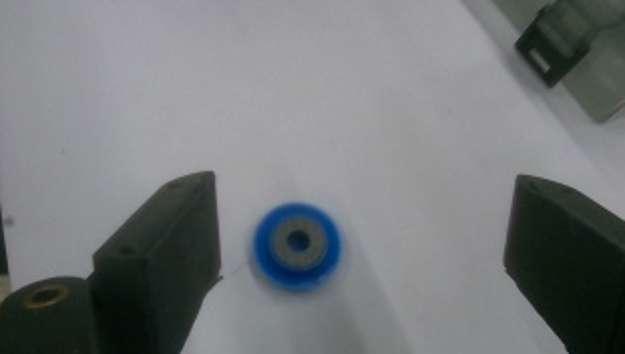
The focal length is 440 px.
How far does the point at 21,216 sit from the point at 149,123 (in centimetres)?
5.3

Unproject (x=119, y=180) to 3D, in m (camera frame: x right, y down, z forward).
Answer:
(-0.069, 0.001, 0.156)

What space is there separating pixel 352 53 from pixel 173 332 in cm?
15.2

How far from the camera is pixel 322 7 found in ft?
0.675

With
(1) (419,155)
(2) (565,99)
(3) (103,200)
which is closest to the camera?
(3) (103,200)

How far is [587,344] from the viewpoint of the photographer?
0.077m

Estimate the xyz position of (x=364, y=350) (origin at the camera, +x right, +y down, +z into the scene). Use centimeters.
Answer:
(1.7, 5.6, 14.0)

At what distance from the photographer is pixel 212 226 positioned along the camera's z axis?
93 mm

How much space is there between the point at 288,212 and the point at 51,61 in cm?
11.6

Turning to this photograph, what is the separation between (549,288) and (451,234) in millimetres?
73

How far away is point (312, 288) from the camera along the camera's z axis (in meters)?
0.147

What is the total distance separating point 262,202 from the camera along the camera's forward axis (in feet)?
0.518

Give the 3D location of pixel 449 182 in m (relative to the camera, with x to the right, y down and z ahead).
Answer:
(0.054, 0.002, 0.170)

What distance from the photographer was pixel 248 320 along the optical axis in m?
0.140

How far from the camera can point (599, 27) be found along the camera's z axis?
166mm

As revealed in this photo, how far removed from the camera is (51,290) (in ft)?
0.212

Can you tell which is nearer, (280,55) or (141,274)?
(141,274)

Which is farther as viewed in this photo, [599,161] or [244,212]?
[599,161]

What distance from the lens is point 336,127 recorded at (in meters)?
0.175

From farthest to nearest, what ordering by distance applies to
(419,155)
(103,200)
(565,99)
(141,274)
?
(565,99)
(419,155)
(103,200)
(141,274)

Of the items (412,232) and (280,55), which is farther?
(280,55)

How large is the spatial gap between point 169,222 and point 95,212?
9.2cm

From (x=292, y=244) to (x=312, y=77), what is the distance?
75mm
